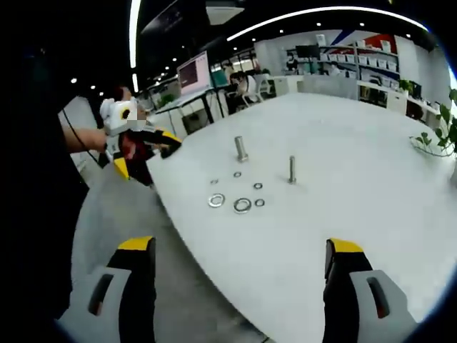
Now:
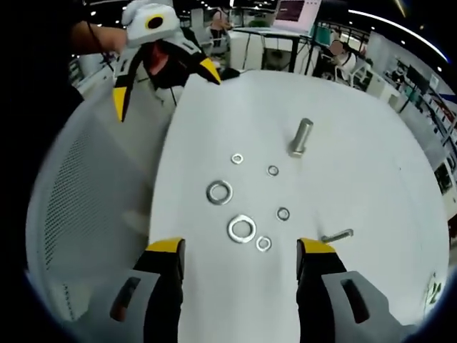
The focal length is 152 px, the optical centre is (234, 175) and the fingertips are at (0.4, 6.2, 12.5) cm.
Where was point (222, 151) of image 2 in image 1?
[202, 184]
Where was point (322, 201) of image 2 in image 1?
[277, 168]
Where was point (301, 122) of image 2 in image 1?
[235, 141]
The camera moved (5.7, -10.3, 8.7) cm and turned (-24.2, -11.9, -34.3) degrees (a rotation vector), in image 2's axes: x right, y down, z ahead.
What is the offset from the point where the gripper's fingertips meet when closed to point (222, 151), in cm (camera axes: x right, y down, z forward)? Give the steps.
Same point in image 1: (202, 184)
Lens distortion: small
Corrected for the turn = (202, 184) rotated by (24.2, 11.9, 34.3) degrees = (252, 110)
Parallax in y = 110 − 151 = -41 px
Pixels from centre = 110 − 175 = -65 px
Depth = (focal length × move down − pixels from centre × move ahead) / parallax = (152 × (-10.3) − (-65) × 8.7) / (-41) = (-1565.6 − (-565.5)) / (-41) = -1000.1 / (-41) = 24.4 cm
Right of the camera = (x − centre x) × depth / focal length = (222 − 234) × 24.4 / 152 = -1.9 cm
Down from the camera = (y − centre y) × depth / focal length = (151 − 175) × 24.4 / 152 = -3.9 cm
From the fingertips = (right, down, depth) − fingertips = (-1.9, -3.9, 24.4) − (0.4, 6.2, 12.5) = (-2.3, -10.1, 11.9) cm
Between the fingers? no
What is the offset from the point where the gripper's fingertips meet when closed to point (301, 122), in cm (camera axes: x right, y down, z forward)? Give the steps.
Same point in image 1: (235, 141)
Lens distortion: too large to triangulate
Depth by eye ≈ 19.1 cm
Right of the camera ≈ 9.6 cm
Down from the camera ≈ -7.5 cm
From the fingertips = (right, down, depth) − fingertips = (9.6, -7.5, 19.1) − (0.4, 6.2, 12.5) = (9.2, -13.7, 6.6) cm
Between the fingers? no
